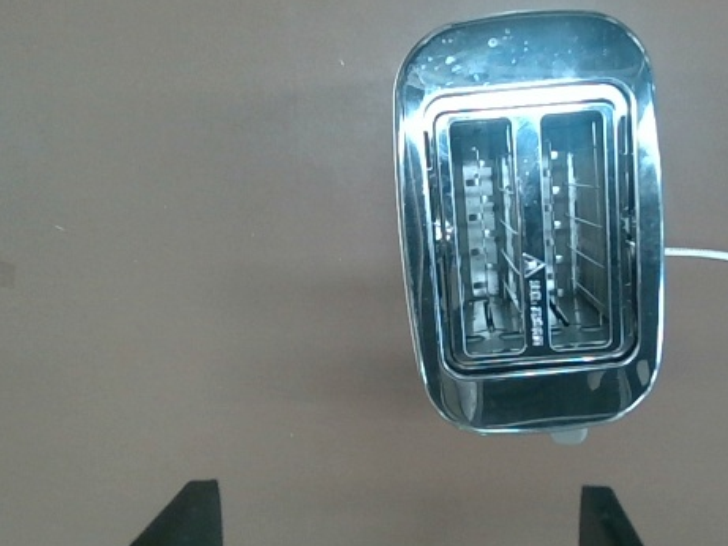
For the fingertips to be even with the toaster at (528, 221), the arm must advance 211 mm.
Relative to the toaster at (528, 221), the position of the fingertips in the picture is lower.
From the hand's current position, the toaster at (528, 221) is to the right.
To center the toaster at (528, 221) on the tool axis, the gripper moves 62 mm right and 69 mm up.
